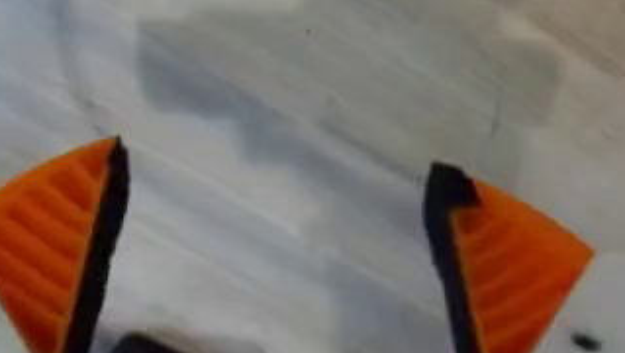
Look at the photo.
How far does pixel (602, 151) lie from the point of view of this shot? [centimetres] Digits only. 33.6
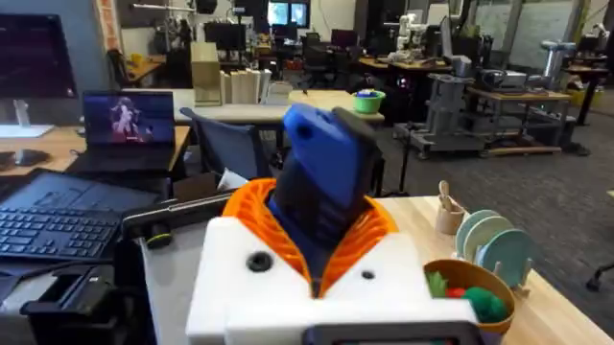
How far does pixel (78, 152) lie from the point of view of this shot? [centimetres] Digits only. 135.0
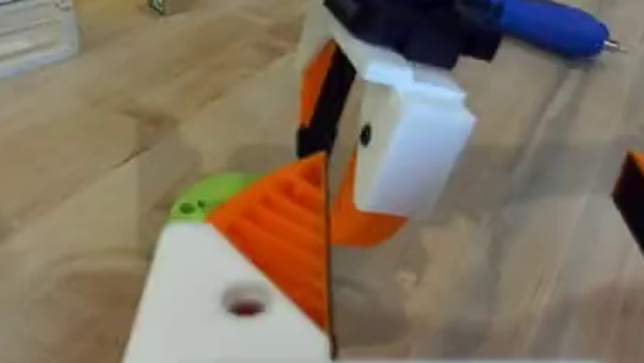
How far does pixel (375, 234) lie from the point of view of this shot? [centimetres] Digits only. 27.8
